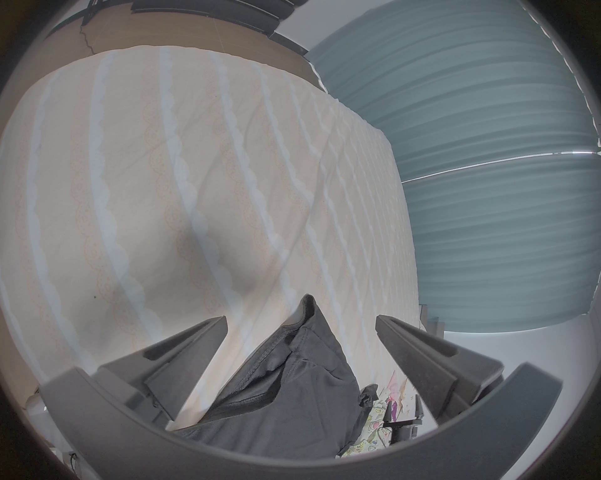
Prompt: What's the camera depth reading for point [313, 265]?
Response: I'd say 24 centimetres.

Prompt: Find the distance between point [192, 283] and the camera.
Response: I'd estimate 13 centimetres.

Prompt: Determine the distance from point [303, 267] to point [267, 151].
Response: Best guess: 17 centimetres.

